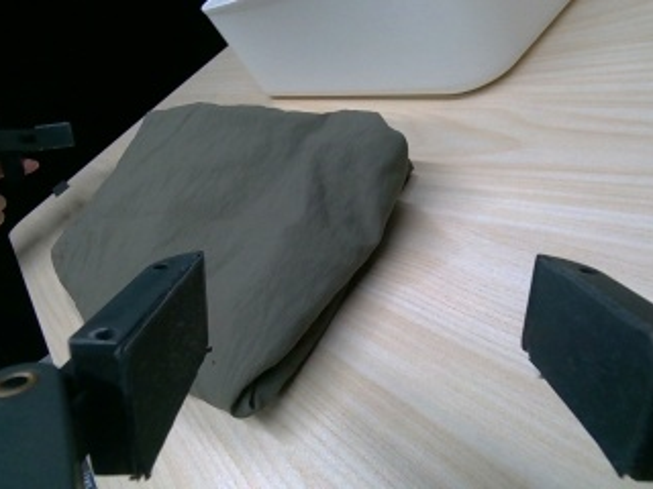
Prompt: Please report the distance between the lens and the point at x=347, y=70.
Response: 30.4 centimetres.

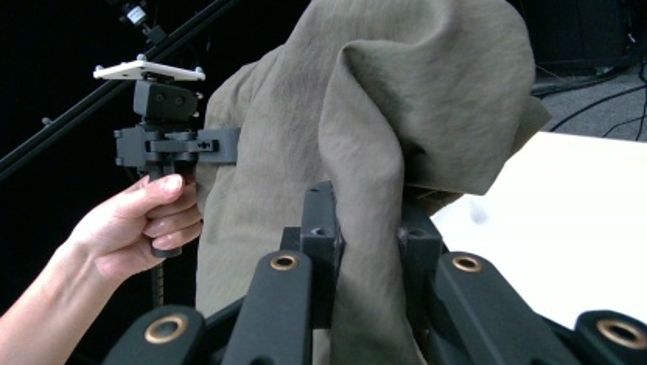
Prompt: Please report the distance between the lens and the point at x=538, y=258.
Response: 33.2 centimetres.

